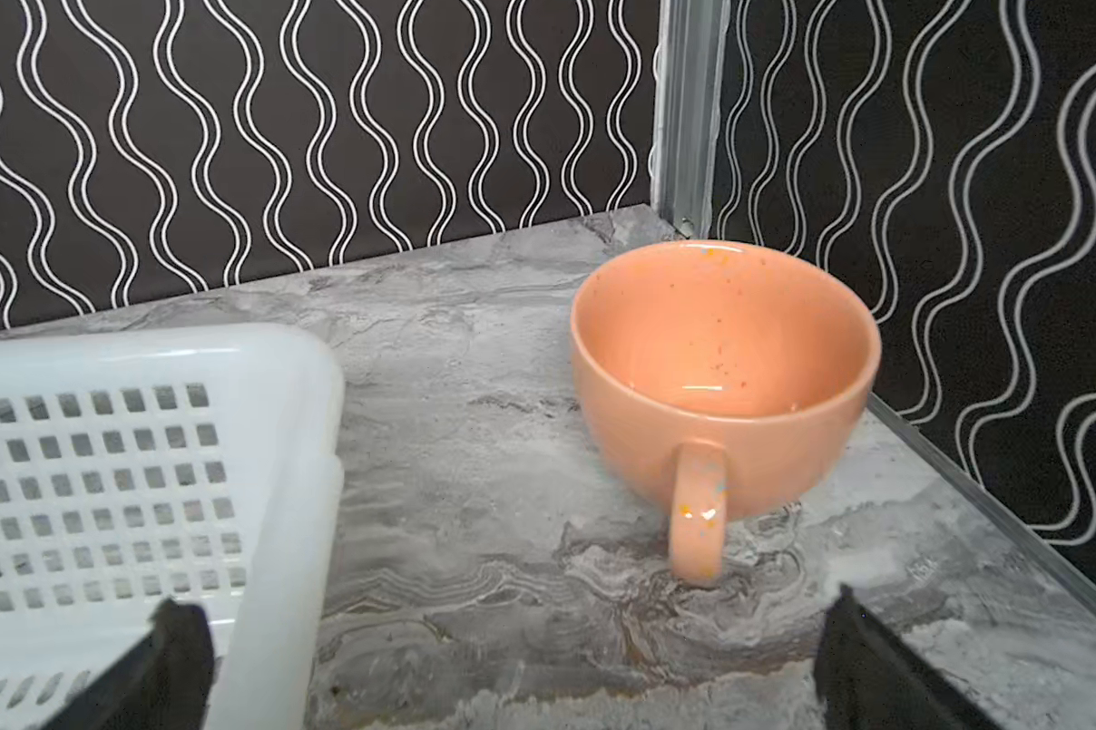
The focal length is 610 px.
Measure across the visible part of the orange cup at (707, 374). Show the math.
Actual span ≈ 11.8 cm
Endpoints: (602, 265), (813, 484)
Span in pixels = √((813 - 602)² + (484 - 265)²) = 304 px
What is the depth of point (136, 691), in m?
0.074
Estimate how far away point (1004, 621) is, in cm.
21.7
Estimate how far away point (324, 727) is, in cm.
20.0
